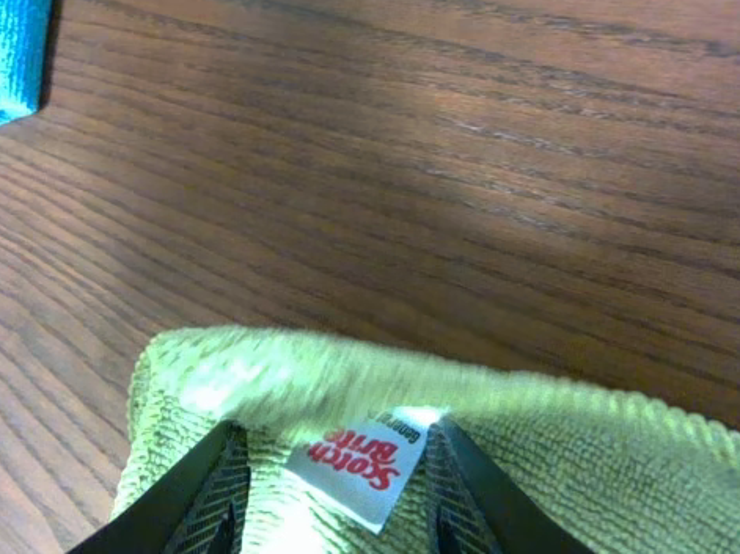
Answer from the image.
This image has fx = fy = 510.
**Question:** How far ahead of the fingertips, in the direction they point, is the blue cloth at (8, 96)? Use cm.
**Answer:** 12 centimetres.

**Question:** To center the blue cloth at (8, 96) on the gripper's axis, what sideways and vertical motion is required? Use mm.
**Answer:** Left: 117 millimetres, up: 52 millimetres.

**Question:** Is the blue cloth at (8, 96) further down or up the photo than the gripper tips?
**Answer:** Up.

